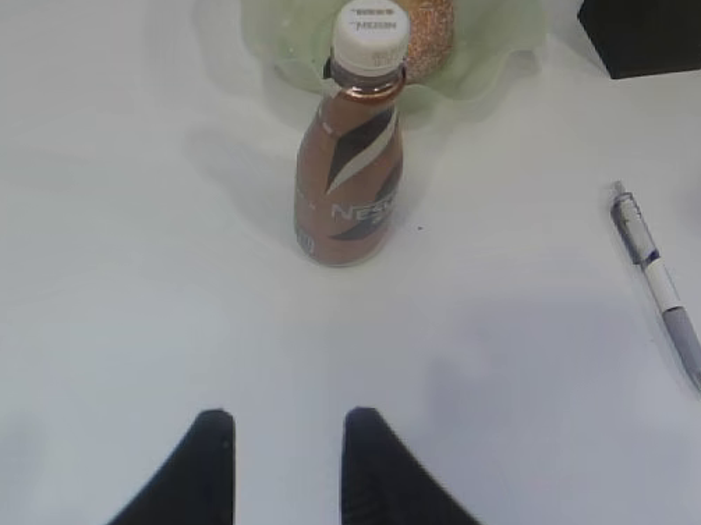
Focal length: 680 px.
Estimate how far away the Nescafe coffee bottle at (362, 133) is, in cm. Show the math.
True size ≈ 4.5 cm
Edges: (313, 121), (400, 143)
Size in the image = √((400 - 313)² + (143 - 121)²) = 90 px
Distance from the camera = focal length × true size / size in the image = 680 × 4.5 / 90 = 34.0 cm
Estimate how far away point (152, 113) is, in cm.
48.5
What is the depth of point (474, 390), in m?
0.382
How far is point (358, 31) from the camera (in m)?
0.291
